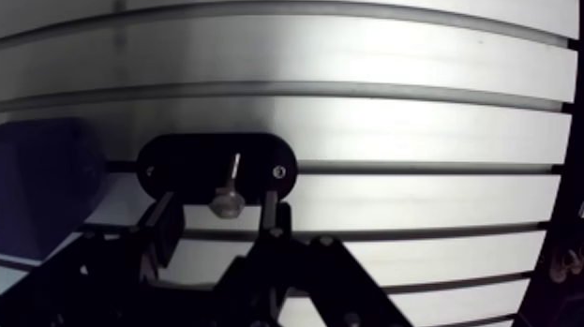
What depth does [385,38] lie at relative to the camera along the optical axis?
0.668 feet

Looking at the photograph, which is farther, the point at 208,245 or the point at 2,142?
the point at 208,245

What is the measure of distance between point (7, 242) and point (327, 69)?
22.9 cm

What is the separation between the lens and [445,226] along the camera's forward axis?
9.52 inches

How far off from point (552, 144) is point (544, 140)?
11mm

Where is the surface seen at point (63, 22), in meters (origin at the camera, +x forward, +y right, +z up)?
(0.199, -0.158, 0.099)

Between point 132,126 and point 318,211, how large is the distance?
13.6cm

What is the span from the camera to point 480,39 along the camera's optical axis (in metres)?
0.202

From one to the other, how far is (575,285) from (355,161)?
80.92 inches

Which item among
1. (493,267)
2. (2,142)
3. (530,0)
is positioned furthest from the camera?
(493,267)

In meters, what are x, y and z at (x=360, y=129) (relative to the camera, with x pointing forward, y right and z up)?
(0.221, 0.043, 0.021)

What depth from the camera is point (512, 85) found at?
8.31 inches

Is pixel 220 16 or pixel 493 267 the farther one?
pixel 493 267

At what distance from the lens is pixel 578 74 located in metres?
0.212

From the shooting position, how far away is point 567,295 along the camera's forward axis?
1.467 m

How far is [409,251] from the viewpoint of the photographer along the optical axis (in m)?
0.249

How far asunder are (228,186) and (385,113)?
10.7 centimetres

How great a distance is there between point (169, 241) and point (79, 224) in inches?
4.67

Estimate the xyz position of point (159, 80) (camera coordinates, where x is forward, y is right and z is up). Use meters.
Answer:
(0.210, -0.082, 0.052)

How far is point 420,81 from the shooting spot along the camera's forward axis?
0.211 metres

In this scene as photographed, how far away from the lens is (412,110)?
0.712 feet

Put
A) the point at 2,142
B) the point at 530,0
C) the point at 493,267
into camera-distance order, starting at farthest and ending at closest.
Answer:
the point at 493,267, the point at 530,0, the point at 2,142

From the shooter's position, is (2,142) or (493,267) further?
(493,267)
